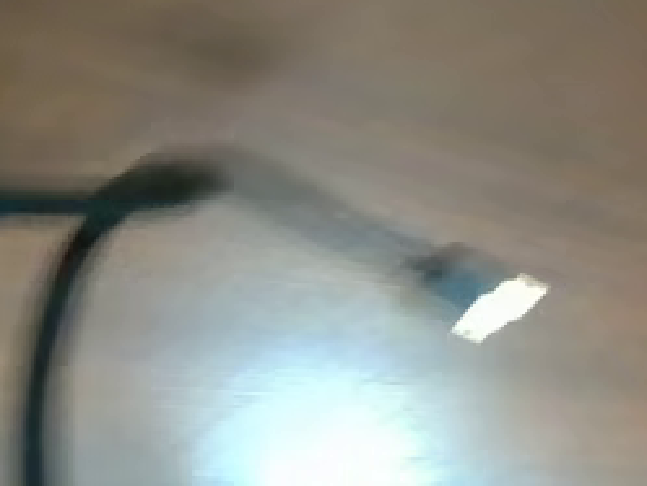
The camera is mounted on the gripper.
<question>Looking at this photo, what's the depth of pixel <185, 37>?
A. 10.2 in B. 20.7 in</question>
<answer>A</answer>
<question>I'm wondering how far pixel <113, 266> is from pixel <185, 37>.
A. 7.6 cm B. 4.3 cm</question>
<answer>A</answer>
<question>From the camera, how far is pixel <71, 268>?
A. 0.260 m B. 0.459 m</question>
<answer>A</answer>
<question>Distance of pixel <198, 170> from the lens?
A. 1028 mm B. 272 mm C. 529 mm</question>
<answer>B</answer>
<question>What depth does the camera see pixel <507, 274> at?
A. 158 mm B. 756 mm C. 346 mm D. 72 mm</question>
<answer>C</answer>
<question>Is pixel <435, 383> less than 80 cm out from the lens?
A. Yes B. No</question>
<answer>A</answer>
